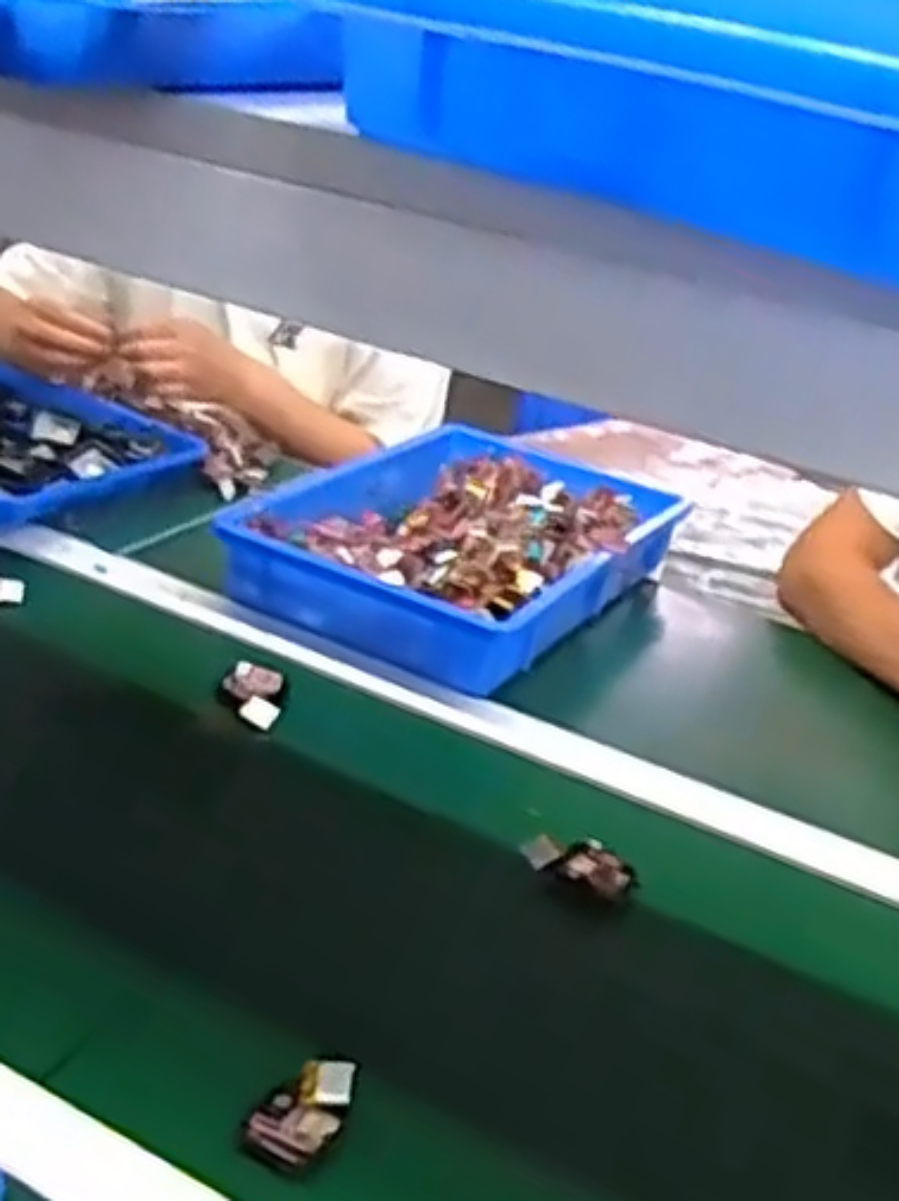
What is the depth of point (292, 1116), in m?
0.611
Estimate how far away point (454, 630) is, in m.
1.071
